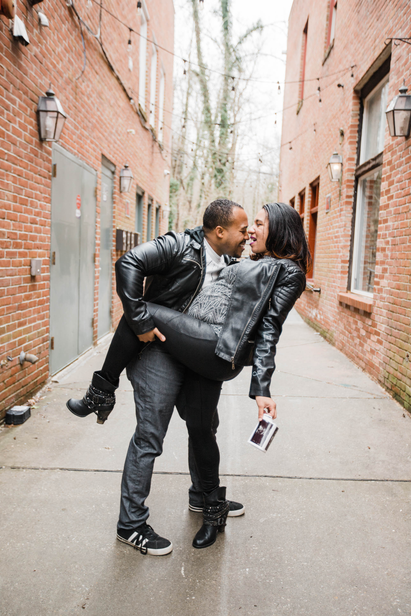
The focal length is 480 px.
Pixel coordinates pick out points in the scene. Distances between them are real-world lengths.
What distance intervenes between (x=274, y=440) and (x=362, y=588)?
67.1 inches

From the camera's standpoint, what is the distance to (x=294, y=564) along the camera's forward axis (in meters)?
2.27

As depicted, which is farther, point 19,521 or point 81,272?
point 81,272

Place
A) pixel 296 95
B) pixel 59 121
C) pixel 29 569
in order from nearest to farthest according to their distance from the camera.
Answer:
1. pixel 29 569
2. pixel 59 121
3. pixel 296 95

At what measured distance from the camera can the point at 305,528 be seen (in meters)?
2.59

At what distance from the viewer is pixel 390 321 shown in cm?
502

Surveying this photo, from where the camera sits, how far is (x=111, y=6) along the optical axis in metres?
7.06

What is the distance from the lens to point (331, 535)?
2.52m

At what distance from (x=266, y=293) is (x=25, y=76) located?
324 centimetres

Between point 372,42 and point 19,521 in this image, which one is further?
point 372,42

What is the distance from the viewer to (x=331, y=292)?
794 cm

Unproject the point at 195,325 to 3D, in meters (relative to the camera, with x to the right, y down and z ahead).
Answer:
(-0.05, 0.08, 2.19)

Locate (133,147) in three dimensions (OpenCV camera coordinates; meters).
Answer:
(-1.45, -3.24, 9.71)

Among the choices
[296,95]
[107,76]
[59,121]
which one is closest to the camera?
[59,121]

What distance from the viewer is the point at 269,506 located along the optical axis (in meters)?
2.81

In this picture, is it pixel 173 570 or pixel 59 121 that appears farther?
pixel 59 121

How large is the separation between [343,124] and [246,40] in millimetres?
15565

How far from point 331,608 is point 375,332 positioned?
3942 mm

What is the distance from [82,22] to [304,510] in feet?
18.9

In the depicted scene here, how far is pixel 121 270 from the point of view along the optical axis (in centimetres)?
212

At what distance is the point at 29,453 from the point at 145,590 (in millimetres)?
1638

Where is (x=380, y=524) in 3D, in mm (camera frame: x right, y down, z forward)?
(961, 1185, 2629)

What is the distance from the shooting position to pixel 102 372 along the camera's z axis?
238cm
